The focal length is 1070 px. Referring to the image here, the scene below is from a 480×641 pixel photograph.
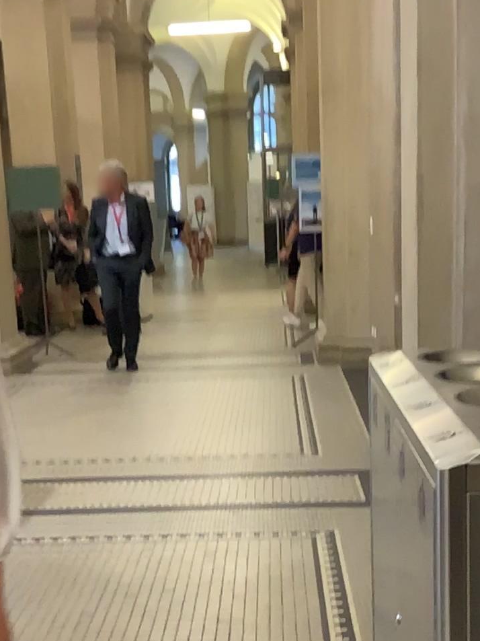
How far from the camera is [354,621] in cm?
354

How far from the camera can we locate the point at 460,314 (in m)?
4.84

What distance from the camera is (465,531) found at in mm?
1616

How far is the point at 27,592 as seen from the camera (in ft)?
13.1

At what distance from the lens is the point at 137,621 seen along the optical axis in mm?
3633

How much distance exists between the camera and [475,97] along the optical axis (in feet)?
15.3

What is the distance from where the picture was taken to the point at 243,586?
391 cm

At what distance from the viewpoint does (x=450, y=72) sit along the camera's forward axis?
4.74 metres

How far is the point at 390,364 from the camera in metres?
2.80
